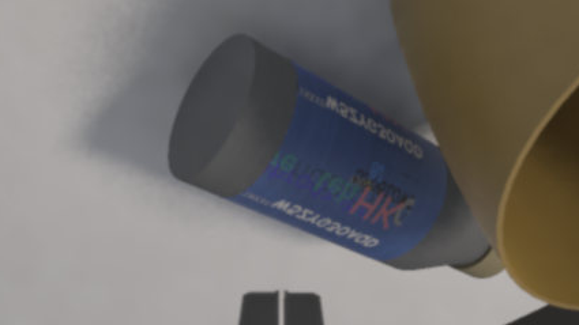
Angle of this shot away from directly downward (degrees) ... 41
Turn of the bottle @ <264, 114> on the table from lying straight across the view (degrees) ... 37
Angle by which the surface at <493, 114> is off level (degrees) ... 89
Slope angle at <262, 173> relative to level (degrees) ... 2
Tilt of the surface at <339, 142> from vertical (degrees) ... 45
